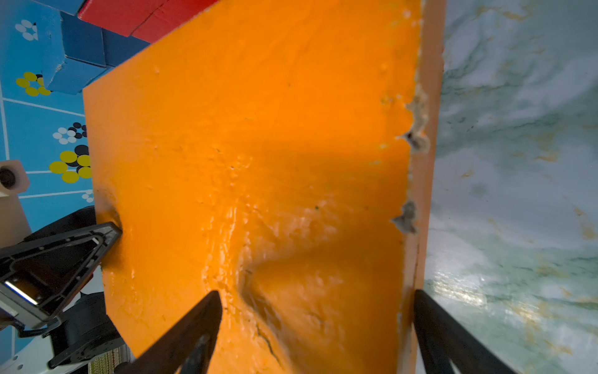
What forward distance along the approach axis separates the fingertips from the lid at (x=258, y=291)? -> 0.005 meters
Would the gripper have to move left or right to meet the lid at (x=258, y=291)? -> left
